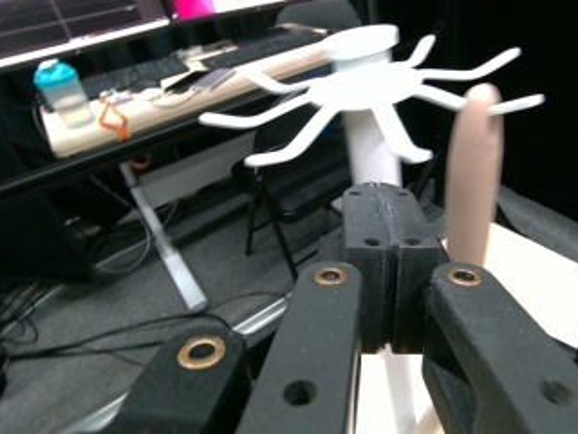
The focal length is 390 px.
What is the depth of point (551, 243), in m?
1.458
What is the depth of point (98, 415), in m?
1.166
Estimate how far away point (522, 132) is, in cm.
137.5
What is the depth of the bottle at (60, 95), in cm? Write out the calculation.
Physical size ~ 9.5 cm
Opposite edges: (46, 103), (81, 85)
Apparent size = sqrt((81 - 46)**2 + (103 - 85)**2) = 39 px
Distance from the camera = focal length * physical size / apparent size = 390 * 9.5 / 39 = 95.0 cm
